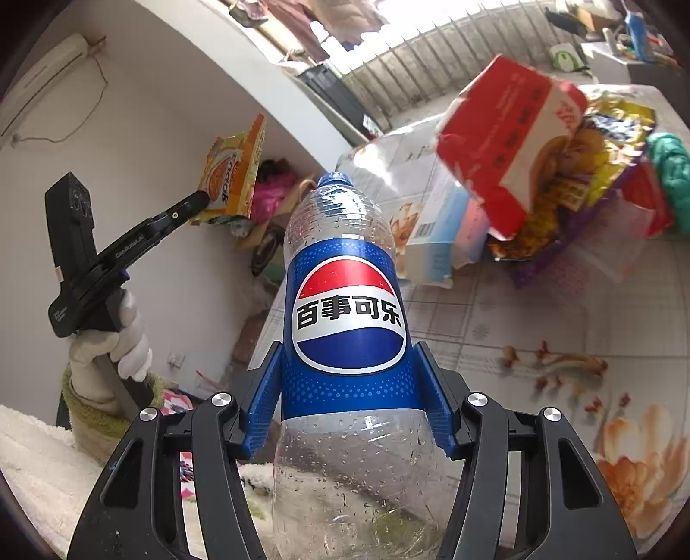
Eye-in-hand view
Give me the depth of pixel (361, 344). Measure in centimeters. Maybe 9.4 cm.
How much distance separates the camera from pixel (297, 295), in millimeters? It's roughly 114 mm from the lens.
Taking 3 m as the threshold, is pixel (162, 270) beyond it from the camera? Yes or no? No.
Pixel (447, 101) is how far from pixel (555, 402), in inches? It comes to 85.5 in.
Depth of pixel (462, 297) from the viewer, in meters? The camera is 0.220 m from pixel (462, 297).
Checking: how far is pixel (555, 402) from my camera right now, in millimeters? Approximately 124 mm.
